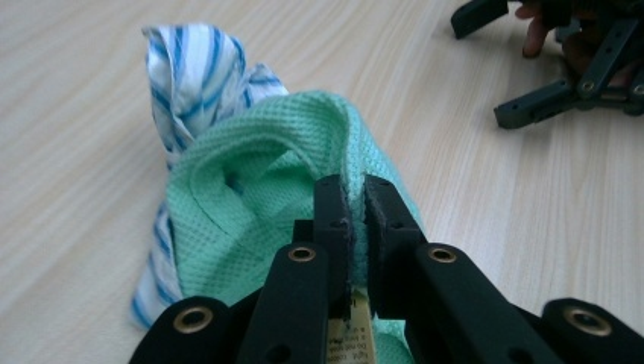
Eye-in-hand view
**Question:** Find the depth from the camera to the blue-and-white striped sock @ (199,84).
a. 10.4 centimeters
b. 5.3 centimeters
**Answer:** a.

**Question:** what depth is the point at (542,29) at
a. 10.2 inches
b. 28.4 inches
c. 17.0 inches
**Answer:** a.

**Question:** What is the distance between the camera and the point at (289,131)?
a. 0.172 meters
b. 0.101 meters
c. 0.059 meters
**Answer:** b.

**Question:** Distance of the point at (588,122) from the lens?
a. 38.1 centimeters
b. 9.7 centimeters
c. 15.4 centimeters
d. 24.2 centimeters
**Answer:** d.

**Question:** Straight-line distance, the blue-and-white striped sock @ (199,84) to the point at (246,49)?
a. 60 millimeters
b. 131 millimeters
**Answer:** b.

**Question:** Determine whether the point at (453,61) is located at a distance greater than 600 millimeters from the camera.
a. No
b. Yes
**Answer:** a.

